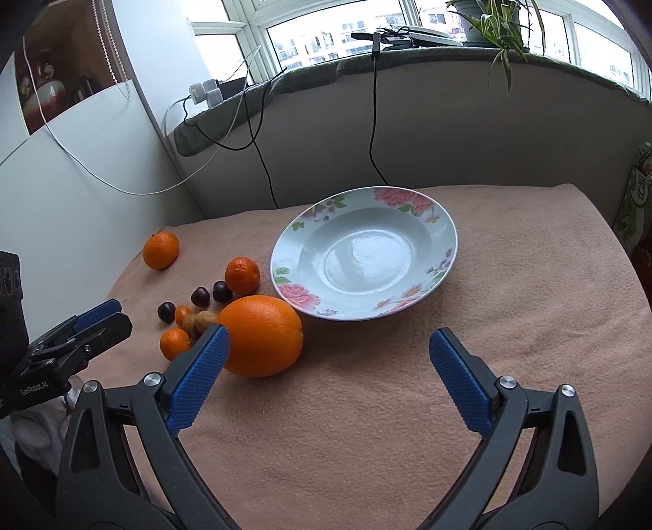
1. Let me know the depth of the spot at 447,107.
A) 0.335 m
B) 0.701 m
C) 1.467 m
A
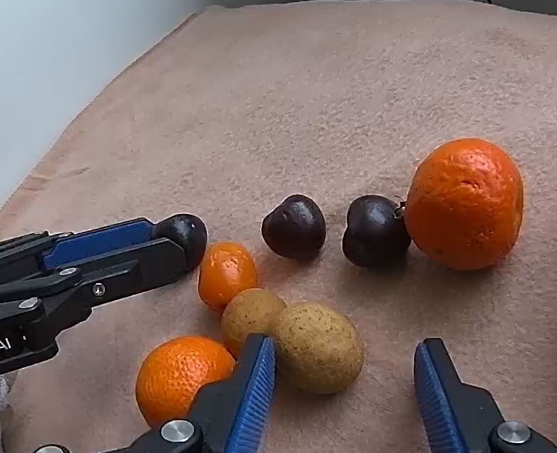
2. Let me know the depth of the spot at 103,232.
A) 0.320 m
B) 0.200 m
B
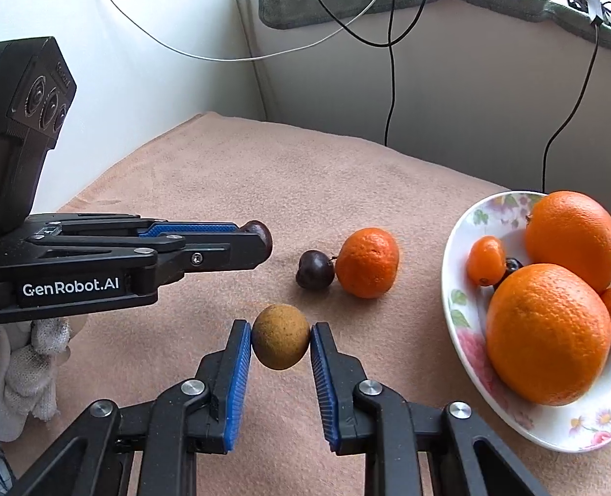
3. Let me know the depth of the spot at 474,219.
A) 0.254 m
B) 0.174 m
B
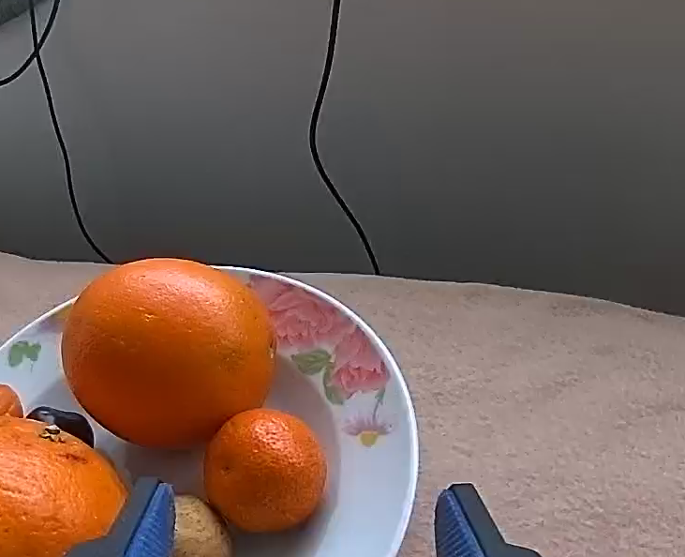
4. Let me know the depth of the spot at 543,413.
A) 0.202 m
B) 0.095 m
A
